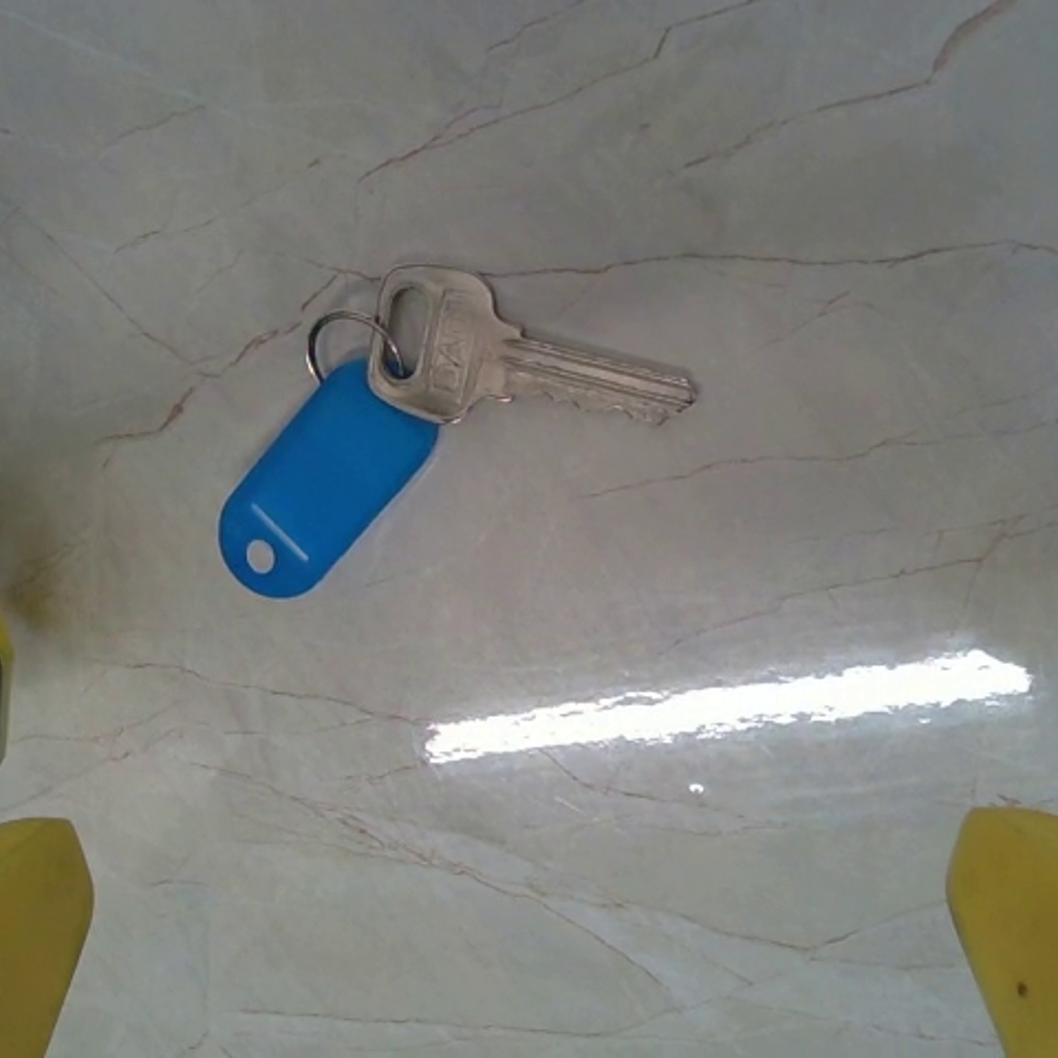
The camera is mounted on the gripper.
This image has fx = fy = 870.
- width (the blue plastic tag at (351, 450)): 2.1cm
